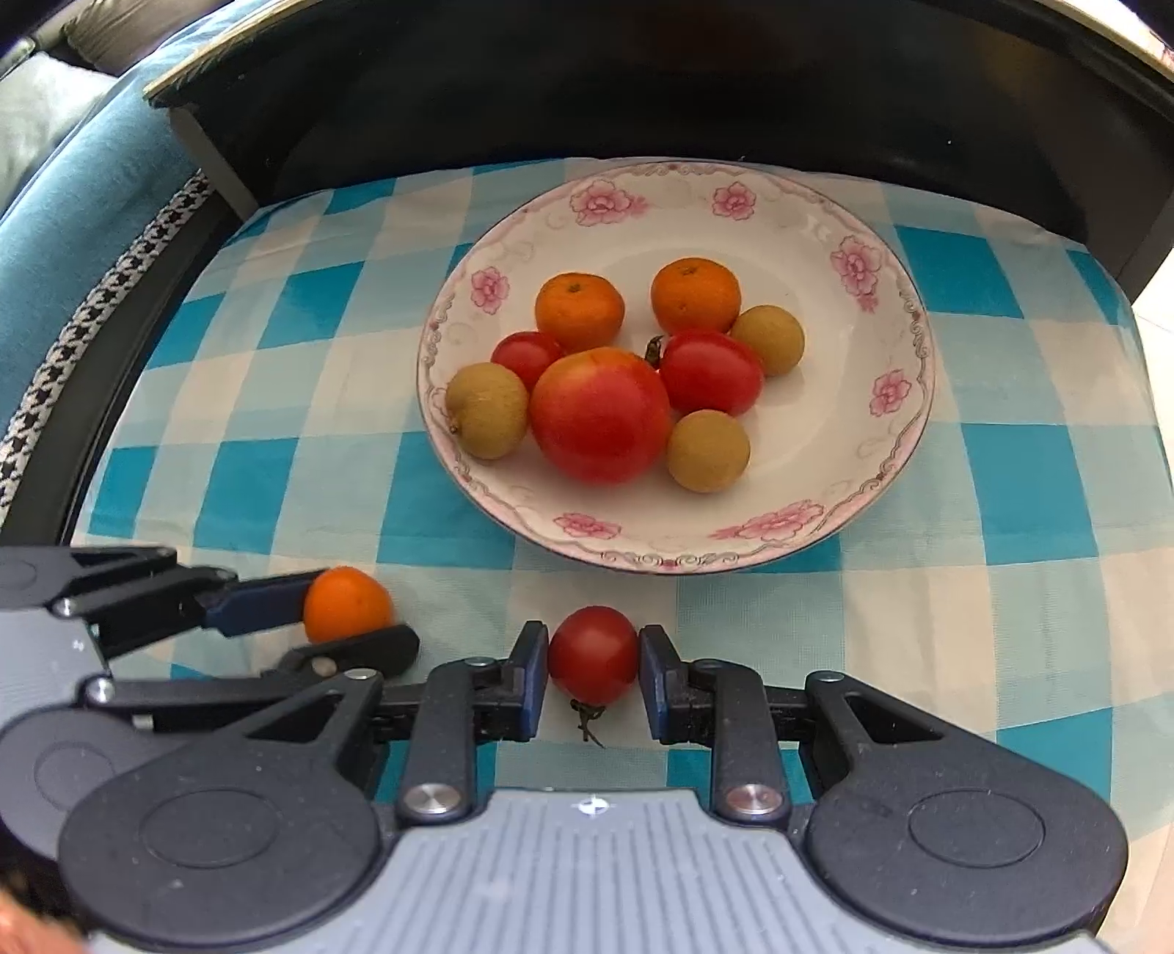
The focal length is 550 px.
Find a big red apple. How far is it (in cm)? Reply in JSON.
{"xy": [600, 415], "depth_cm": 15.4}
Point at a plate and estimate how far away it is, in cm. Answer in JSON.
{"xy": [866, 243], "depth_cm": 17.2}
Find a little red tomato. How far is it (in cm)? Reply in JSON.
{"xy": [593, 654], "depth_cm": 13.1}
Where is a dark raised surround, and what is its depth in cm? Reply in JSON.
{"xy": [661, 96], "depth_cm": 21.0}
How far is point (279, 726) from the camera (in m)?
0.070
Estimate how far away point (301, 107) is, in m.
0.227
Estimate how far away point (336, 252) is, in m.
0.270
